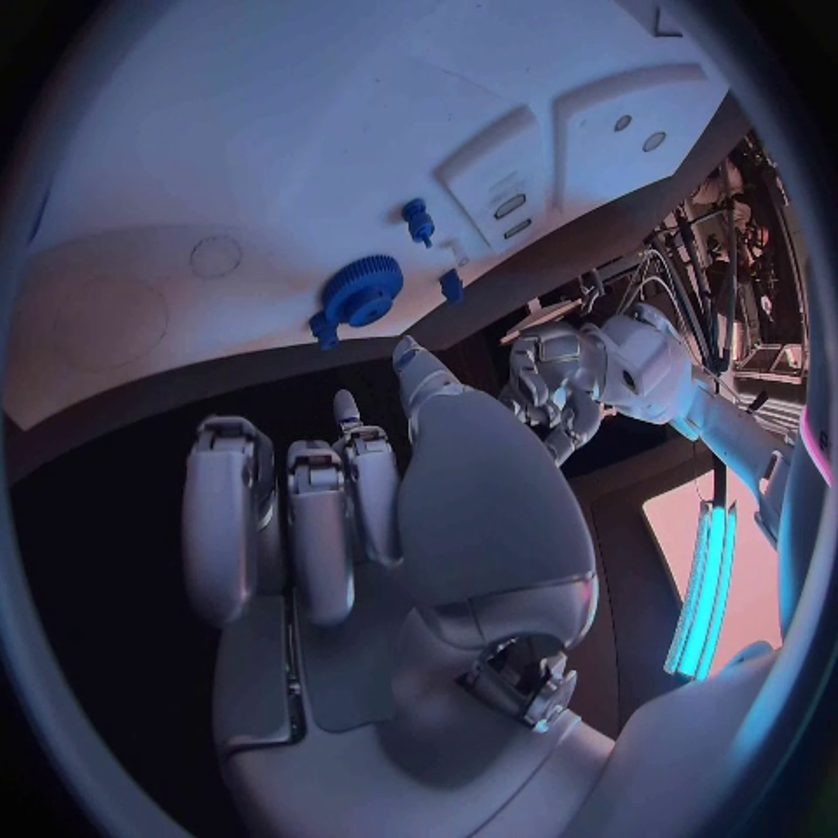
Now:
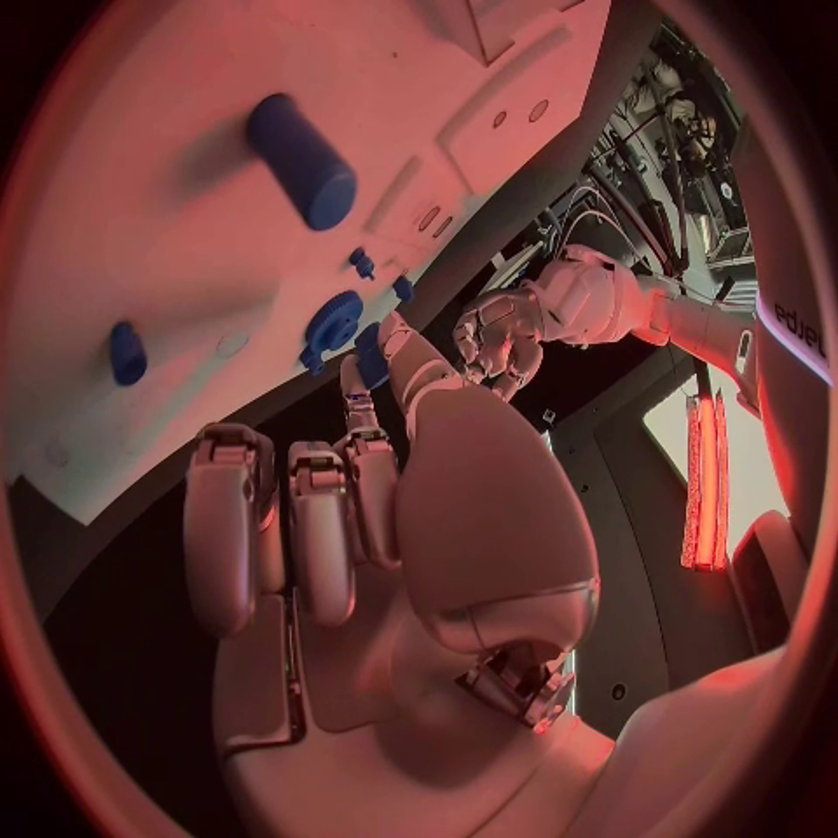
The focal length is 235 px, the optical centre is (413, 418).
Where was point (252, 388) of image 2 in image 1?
[240, 338]
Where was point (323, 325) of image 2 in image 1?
[348, 288]
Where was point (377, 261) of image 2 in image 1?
[437, 229]
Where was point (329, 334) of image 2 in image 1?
[352, 303]
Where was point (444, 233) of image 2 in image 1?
[516, 237]
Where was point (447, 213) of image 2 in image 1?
[529, 213]
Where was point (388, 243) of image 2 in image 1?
[455, 213]
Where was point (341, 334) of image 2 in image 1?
[367, 308]
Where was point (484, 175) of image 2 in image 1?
[578, 187]
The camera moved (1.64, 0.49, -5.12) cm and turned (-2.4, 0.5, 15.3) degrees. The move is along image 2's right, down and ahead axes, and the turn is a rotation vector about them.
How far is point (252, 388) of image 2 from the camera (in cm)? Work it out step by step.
In image 1: (240, 338)
Lens distortion: too large to triangulate
Depth ≈ 18.1 cm
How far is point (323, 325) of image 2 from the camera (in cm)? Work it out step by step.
In image 1: (348, 288)
Lens distortion: too large to triangulate
Depth ≈ 18.4 cm
